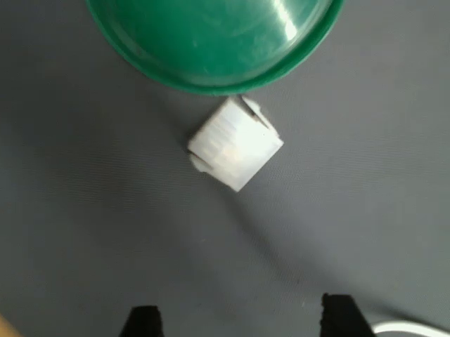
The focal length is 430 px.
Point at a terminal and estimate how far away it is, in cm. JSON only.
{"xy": [235, 144], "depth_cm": 15.1}
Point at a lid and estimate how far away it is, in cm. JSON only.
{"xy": [210, 42], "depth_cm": 14.4}
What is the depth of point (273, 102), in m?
0.156
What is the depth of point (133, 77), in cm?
15.1
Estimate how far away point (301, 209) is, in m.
0.169
